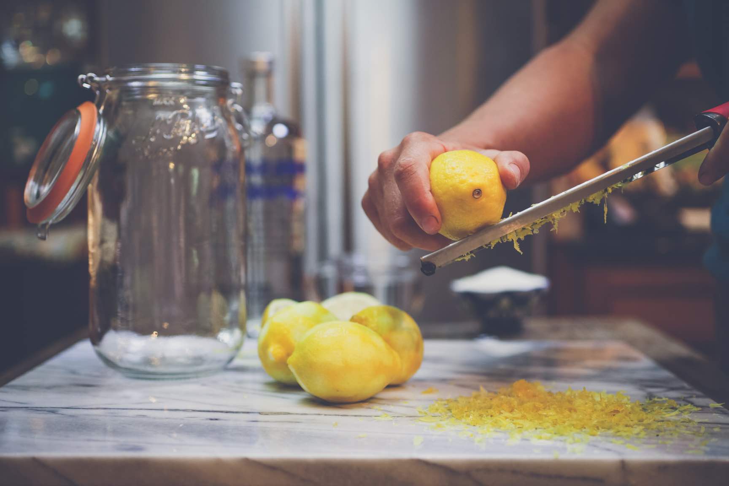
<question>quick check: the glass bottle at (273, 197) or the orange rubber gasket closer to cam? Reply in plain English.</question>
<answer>The orange rubber gasket, I think.</answer>
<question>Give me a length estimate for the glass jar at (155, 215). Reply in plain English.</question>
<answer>close to 24.3 centimeters</answer>
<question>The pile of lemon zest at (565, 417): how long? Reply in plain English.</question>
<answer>Probably 18.9 centimeters.</answer>
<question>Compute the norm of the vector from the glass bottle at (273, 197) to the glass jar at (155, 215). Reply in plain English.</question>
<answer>Approximately 34.9 centimeters.</answer>
